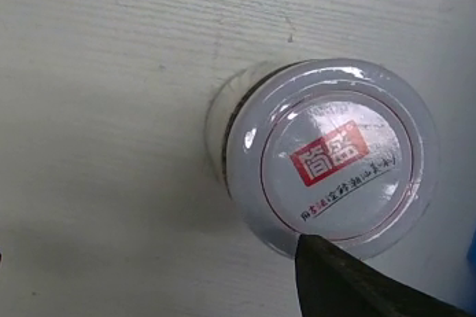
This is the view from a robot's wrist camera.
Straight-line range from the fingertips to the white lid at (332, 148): 6.0 centimeters.
